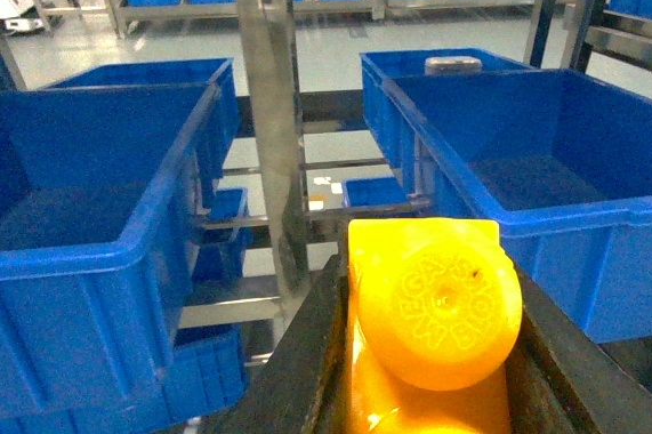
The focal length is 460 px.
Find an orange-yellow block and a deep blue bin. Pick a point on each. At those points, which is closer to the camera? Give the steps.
Orange-yellow block: at (435, 311), depth ≈ 6.9 cm
Deep blue bin: at (386, 117), depth ≈ 90.6 cm
Comparison: 6.9 < 90.6
Answer: orange-yellow block
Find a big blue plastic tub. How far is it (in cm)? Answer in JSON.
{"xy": [602, 183], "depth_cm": 75.7}
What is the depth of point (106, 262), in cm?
33.1
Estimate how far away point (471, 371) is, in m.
0.07
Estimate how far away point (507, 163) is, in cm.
86.3
